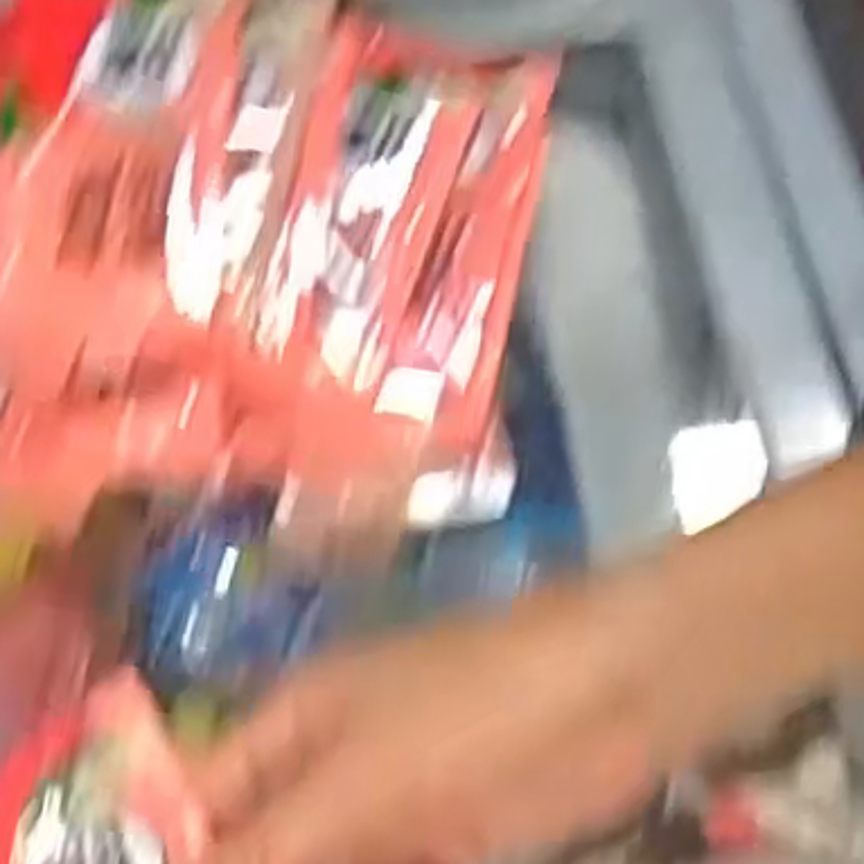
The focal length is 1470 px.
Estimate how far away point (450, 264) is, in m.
0.46
